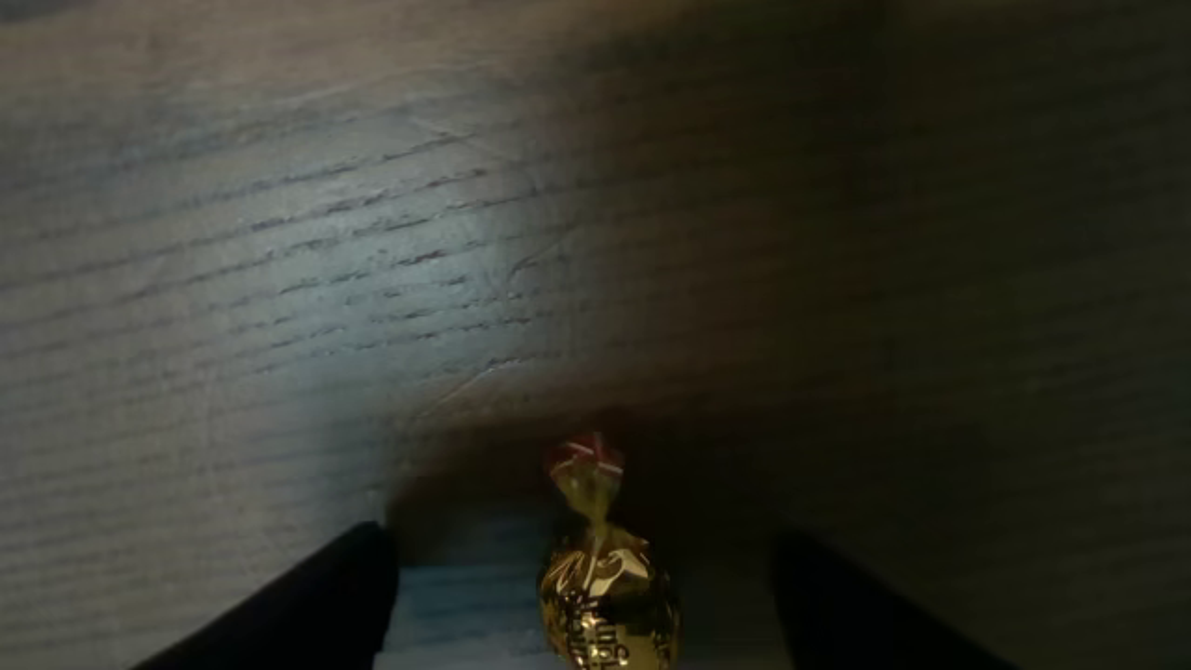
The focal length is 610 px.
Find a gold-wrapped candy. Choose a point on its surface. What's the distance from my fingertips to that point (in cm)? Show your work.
Where the fingertips would meet: pixel (594, 528), depth ≈ 9.9 cm
Gold-wrapped candy: pixel (605, 596), depth ≈ 8.6 cm
Ahead = object depth − fingertip depth = 8.6 − 9.9 = -1.3 cm
Right of the fingertips ≈ 0.2 cm
Down from the fingertips ≈ 0.6 cm
Distance = √(ahead² + right² + down²) = √((-1.3)² + 0.2² + 0.6²) = 1.4 cm
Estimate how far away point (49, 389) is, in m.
0.094
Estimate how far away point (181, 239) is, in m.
0.090
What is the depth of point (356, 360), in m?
0.094
